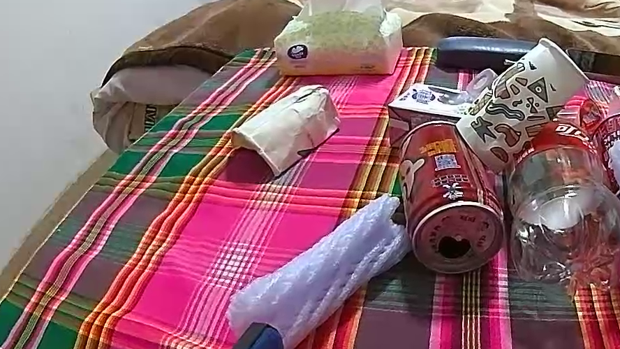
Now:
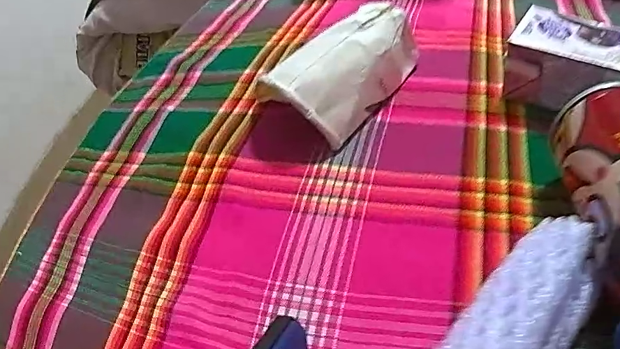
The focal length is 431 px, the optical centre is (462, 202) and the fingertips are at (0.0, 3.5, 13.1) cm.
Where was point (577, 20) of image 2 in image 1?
[443, 90]
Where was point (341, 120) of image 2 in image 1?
[280, 158]
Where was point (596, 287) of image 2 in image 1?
[404, 240]
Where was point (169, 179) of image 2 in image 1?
[171, 191]
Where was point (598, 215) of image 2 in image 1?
[403, 193]
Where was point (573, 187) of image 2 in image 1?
[401, 183]
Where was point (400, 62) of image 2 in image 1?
[325, 125]
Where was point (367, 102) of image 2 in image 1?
[299, 148]
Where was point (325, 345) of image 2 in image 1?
[247, 272]
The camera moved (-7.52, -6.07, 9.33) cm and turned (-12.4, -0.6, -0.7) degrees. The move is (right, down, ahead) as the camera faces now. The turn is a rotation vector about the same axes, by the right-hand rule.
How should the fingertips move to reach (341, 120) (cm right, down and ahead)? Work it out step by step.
Same point in image 1: (280, 158)
Lens distortion: too large to triangulate
Depth ≈ 19.7 cm
Right of the camera ≈ -5.8 cm
Down from the camera ≈ -3.9 cm
Offset = (right, down, depth) − fingertips = (-5.8, -3.9, 19.7) − (0.0, 3.5, 13.1) = (-5.8, -7.4, 6.6) cm
Would closing now pinch that exact spot? no
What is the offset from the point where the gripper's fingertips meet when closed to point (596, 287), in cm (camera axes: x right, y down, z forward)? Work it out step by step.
Same point in image 1: (404, 240)
Lens distortion: small
With the camera's turn undone = (404, 240) rotated by (12.4, 0.6, 0.7) degrees = (408, 146)
Shift in x = 408 − 596 = -188 px
Pixels from centre = 408 − 462 = -54 px
Depth = (focal length × move right − pixels from centre × move ahead) / shift = (431 × (-7.52) − (-54) × 9.33) / (-188) = (-3241.12 − (-503.82)) / (-188) = -2737.3 / (-188) = 14.6 cm
Right of the camera ≈ 4.8 cm
Down from the camera ≈ 3.0 cm
Offset = (right, down, depth) − fingertips = (4.8, 3.0, 14.6) − (0.0, 3.5, 13.1) = (4.8, -0.5, 1.5) cm
Would closing now pinch that exact spot? no
